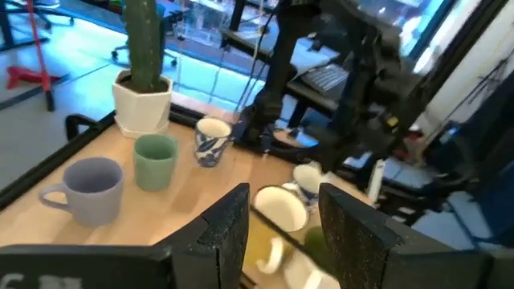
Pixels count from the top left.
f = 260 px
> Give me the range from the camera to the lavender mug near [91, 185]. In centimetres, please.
45.9 cm
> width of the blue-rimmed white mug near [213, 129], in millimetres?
76 mm
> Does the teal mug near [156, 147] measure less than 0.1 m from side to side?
yes
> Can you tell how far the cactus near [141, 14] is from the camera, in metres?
0.518 m
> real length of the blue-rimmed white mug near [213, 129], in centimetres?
12.4 cm
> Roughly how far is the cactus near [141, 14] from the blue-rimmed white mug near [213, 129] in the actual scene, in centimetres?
28.0 cm
